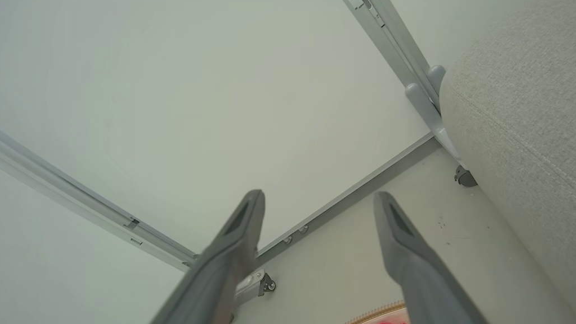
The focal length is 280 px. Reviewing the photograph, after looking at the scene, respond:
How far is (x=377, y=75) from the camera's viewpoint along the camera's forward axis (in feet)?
2.31

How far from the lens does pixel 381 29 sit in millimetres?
654

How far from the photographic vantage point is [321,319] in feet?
2.35

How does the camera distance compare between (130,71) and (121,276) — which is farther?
(121,276)

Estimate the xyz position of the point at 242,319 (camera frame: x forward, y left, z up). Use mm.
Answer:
(987, 166, -578)

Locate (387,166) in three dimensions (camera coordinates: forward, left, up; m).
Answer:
(0.832, -0.309, -0.014)

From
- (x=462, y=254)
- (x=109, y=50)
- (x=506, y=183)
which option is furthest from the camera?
(x=109, y=50)

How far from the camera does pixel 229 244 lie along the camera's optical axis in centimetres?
8.4

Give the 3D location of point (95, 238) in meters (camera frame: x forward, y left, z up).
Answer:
(0.833, 0.569, -0.226)

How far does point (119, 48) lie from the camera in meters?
0.71

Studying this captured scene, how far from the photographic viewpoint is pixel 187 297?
68 millimetres

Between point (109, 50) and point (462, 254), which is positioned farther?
point (109, 50)

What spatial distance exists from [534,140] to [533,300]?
34.3 cm

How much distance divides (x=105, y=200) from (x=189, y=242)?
1.044 feet

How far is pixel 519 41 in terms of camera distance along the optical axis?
0.32 m

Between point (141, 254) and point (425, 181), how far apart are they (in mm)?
912

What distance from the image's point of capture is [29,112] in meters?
0.81

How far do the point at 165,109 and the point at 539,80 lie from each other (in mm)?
798

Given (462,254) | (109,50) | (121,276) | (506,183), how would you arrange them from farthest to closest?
(121,276) → (109,50) → (462,254) → (506,183)

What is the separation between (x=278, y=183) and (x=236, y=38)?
1.425 feet

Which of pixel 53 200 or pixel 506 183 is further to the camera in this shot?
pixel 53 200

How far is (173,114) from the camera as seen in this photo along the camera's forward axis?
0.80 metres

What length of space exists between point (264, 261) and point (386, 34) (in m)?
0.92
